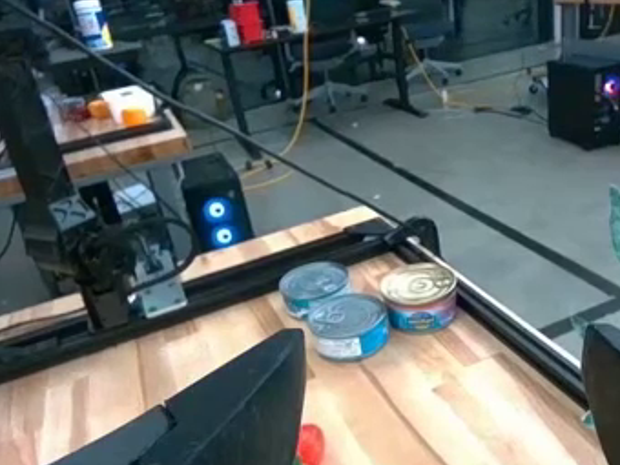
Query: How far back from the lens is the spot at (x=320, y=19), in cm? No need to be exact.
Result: 468 centimeters
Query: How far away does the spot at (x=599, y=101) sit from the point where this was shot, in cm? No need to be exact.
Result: 330 centimeters
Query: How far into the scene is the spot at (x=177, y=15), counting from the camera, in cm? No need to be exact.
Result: 456 centimeters
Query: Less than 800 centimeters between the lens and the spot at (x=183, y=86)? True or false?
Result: True
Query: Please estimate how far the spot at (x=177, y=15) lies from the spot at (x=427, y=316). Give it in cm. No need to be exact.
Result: 440 centimeters
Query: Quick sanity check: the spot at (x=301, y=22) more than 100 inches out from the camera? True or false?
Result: True
